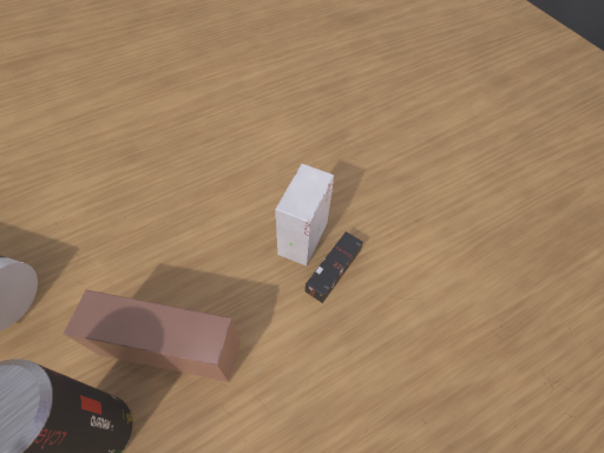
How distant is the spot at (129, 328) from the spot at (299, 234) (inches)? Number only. 6.0
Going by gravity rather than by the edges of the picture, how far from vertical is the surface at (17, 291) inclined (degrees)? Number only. 0
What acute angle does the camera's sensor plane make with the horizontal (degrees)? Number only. 31
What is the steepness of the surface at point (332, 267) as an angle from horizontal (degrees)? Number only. 0
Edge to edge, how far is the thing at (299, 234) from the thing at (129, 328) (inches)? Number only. 3.6
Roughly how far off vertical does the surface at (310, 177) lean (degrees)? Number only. 90
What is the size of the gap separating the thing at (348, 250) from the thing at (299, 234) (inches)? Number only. 0.6
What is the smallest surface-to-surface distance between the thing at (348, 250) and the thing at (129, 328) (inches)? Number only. 3.0
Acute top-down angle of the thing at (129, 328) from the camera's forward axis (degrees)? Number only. 81
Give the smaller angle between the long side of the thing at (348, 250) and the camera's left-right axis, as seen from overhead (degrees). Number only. 54
